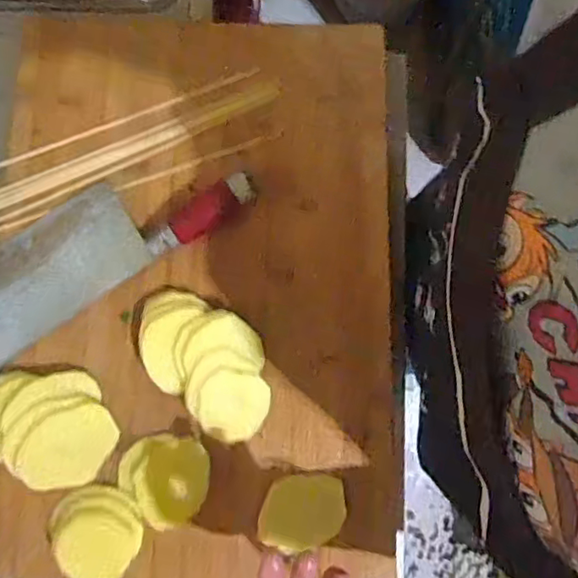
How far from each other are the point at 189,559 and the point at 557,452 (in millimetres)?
381

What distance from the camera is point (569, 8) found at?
0.628ft

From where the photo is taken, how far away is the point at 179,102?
51.5 centimetres

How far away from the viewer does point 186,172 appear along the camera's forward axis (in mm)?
519

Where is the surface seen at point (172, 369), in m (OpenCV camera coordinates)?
(-0.100, 0.060, 0.509)

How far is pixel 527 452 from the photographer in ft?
0.861

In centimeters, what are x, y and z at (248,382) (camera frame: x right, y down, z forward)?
(-3.6, 7.1, 52.2)

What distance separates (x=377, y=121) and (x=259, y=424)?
294mm

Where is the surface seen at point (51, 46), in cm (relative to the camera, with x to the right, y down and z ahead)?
(-23.1, -23.7, 50.8)

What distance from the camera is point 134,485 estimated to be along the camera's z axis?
0.537 meters

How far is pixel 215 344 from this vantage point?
0.502 meters

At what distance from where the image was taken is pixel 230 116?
51.9 centimetres

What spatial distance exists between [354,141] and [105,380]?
1.028 feet

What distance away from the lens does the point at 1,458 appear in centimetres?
50.6

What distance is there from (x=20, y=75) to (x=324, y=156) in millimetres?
302

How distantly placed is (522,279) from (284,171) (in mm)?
316

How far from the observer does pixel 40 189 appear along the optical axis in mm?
515

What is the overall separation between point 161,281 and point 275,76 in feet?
0.715
